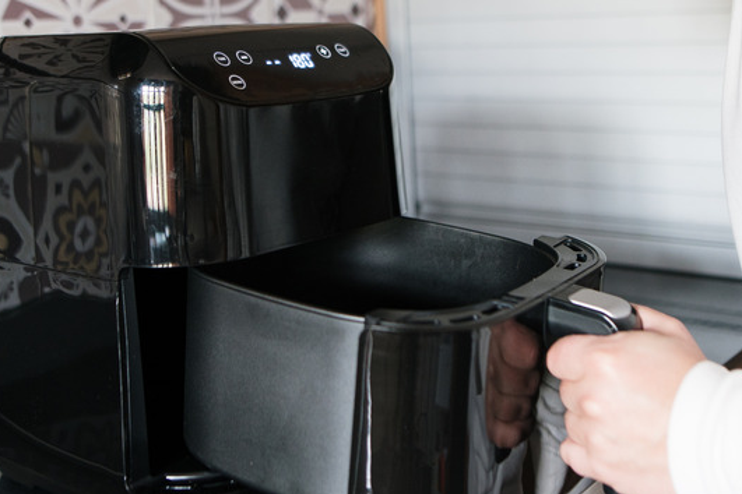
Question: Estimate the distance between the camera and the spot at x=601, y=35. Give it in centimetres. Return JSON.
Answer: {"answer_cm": 155.5}

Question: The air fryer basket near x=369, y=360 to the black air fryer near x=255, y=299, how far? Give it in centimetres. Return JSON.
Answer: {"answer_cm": 8.3}

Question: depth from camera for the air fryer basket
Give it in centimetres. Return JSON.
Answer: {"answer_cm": 87.8}

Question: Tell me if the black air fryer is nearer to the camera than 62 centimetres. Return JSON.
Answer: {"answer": false}

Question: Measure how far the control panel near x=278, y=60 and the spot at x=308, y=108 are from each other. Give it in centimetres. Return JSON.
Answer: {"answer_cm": 3.3}

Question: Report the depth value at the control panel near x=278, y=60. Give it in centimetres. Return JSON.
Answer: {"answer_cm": 98.3}

